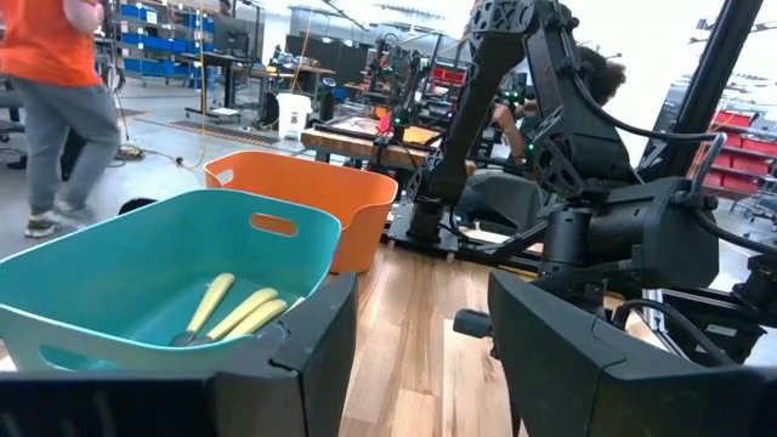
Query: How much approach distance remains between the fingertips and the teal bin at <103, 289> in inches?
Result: About 8.2 inches
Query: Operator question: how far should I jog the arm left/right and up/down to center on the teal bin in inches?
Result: 10.5 inches to the left; 4.7 inches down
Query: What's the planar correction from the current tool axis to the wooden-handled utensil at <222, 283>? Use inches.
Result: 8.4 inches to the left; 6.9 inches down
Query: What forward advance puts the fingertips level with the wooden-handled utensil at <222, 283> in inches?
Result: About 12.6 inches
